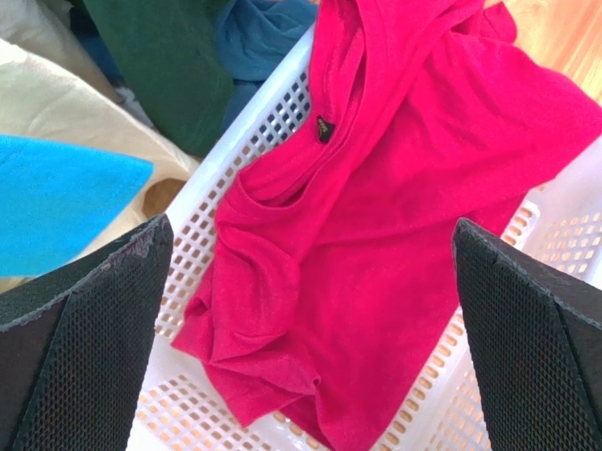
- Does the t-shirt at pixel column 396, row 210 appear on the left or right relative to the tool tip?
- right
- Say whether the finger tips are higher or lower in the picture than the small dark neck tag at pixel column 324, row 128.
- lower
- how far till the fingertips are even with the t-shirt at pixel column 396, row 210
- 153 mm
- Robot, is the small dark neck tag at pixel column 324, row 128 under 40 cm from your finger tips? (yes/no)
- yes
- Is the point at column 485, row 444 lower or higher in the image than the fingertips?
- lower
